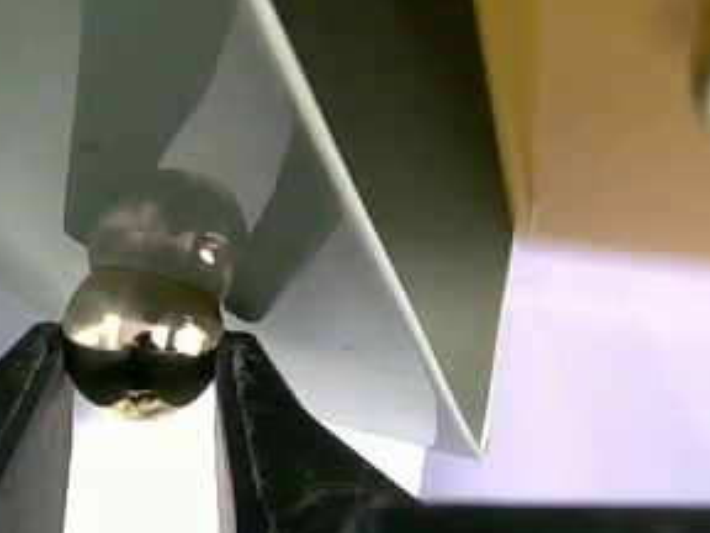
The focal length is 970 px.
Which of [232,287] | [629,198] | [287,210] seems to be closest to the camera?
[287,210]

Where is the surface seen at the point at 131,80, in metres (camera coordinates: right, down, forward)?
(-0.020, -0.017, 0.084)

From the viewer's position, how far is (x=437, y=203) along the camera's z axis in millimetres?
225

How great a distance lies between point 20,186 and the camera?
0.109 m

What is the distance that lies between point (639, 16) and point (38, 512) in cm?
10.4

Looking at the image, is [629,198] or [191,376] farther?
[629,198]

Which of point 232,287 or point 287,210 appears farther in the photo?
point 232,287

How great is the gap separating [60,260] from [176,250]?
2.1cm

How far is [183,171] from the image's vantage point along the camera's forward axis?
100 mm

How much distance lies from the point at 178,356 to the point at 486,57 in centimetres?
7.2

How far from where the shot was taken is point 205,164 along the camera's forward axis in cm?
9.7

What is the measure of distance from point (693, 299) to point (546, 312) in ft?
0.343

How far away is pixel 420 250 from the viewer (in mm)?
224

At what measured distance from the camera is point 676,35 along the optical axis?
14.6 cm

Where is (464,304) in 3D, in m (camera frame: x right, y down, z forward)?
(0.024, 0.009, 0.231)

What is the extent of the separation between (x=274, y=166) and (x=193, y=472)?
23.6cm

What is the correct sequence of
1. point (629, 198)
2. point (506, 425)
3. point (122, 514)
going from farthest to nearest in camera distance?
point (506, 425) > point (122, 514) > point (629, 198)

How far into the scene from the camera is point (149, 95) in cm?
8.6

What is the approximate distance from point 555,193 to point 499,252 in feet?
0.101

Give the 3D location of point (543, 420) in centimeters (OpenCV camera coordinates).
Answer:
(13.9, 11.6, 77.4)

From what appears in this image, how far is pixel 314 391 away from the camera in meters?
0.173

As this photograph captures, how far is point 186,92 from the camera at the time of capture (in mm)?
85
